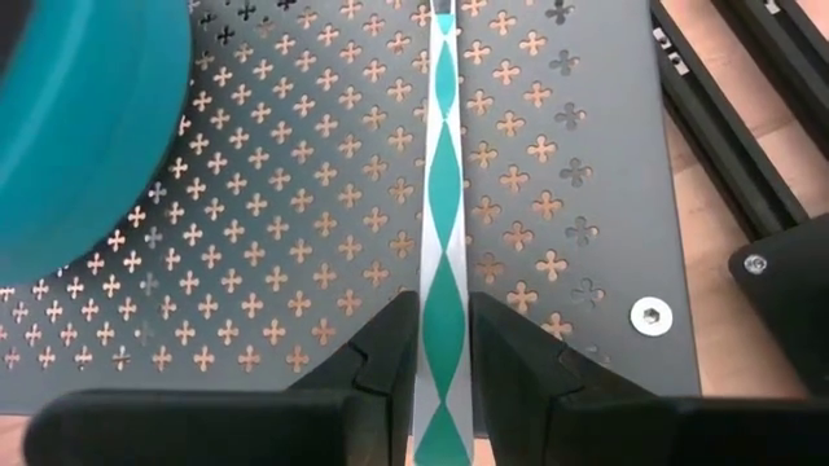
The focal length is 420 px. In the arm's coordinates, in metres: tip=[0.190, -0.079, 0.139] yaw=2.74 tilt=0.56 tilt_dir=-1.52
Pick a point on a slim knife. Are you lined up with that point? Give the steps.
Slim knife: pixel (438, 233)
Where the gripper would land: (452, 306)
Error right in the image ≈ -0.003 m
Error up in the image ≈ 0.019 m
Image right, in the arm's axes = (cos(yaw), sin(yaw)) = (cos(2.74), sin(2.74)) = (-0.920, 0.391)
Image up, in the arm's axes = (-sin(yaw), cos(yaw)) = (-0.391, -0.920)
Move = error right × image right + error up × image up = -0.003 × (-0.920, 0.391) + 0.019 × (-0.391, -0.920) = (-0.005, -0.019) m
New position = tip + move = (0.190, -0.079) + (-0.005, -0.019) = (0.185, -0.098) m
Distance to move = √((-0.005)² + (-0.019)²) = 0.01965 m
Lined up (within 0.02 m)? 0.01965 < 0.02, so yes
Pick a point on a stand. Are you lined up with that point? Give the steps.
Stand: pixel (544, 168)
Where the gripper would land: (452, 306)
Error right in the image ≈ 0.026 m
Error up in the image ≈ 0.037 m
Image right, in the arm's axes = (cos(yaw), sin(yaw)) = (cos(2.74), sin(2.74)) = (-0.920, 0.391)
Image up, in the arm's axes = (-sin(yaw), cos(yaw)) = (-0.391, -0.920)
Move = error right × image right + error up × image up = 0.026 × (-0.920, 0.391) + 0.037 × (-0.391, -0.920) = (-0.038, -0.024) m
New position = tip + move = (0.190, -0.079) + (-0.038, -0.024) = (0.152, -0.103) m
Distance to move = √((-0.038)² + (-0.024)²) = 0.045 m
Lined up (within 0.02 m)? 0.045 ≥ 0.02, so no
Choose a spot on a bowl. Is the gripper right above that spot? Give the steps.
Bowl: pixel (78, 130)
Where the gripper would land: (452, 306)
Error right in the image ≈ -0.083 m
Error up in the image ≈ 0.041 m
Image right, in the arm's axes = (cos(yaw), sin(yaw)) = (cos(2.74), sin(2.74)) = (-0.920, 0.391)
Image up, in the arm's axes = (-sin(yaw), cos(yaw)) = (-0.391, -0.920)
Move = error right × image right + error up × image up = -0.083 × (-0.920, 0.391) + 0.041 × (-0.391, -0.920) = (0.060, -0.070) m
New position = tip + move = (0.190, -0.079) + (0.060, -0.070) = (0.250, -0.149) m
Distance to move = √(0.060² + (-0.070)²) = 0.092 m
Lined up (within 0.02 m)? 0.092 ≥ 0.02, so no
